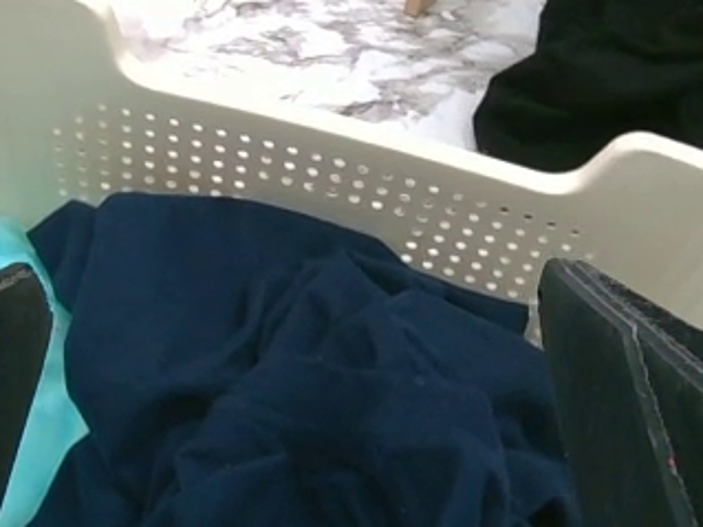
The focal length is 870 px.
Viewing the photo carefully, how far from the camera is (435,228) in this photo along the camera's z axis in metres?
0.38

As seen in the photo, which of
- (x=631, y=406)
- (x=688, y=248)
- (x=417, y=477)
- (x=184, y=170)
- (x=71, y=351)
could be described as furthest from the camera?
(x=184, y=170)

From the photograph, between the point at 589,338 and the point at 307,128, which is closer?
the point at 589,338

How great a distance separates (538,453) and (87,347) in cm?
18.2

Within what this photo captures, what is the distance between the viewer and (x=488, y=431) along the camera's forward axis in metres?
0.27

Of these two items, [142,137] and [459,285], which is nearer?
[142,137]

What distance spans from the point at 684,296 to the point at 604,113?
0.803ft

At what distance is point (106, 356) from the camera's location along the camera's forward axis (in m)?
0.31

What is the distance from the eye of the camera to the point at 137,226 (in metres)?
0.34

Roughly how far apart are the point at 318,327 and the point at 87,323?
0.09m

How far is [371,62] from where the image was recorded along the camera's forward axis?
2.017ft

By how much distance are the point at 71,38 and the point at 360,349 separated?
164mm

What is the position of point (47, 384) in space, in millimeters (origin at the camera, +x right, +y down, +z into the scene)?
(-111, 44, 319)

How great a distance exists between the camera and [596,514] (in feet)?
0.41

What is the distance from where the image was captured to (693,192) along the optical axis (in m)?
0.33

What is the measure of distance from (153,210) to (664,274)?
21.2cm

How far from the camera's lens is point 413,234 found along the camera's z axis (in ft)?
1.27

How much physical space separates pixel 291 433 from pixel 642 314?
20.2 centimetres

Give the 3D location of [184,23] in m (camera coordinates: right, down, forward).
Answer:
(-0.120, -0.172, 0.604)

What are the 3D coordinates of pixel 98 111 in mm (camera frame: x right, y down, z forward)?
(-106, -64, 354)

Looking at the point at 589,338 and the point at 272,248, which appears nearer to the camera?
the point at 589,338

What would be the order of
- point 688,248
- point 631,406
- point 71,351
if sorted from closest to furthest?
point 631,406 → point 71,351 → point 688,248

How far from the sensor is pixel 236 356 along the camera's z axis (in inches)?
12.66
